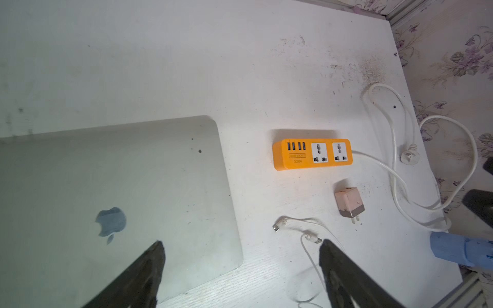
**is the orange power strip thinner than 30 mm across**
no

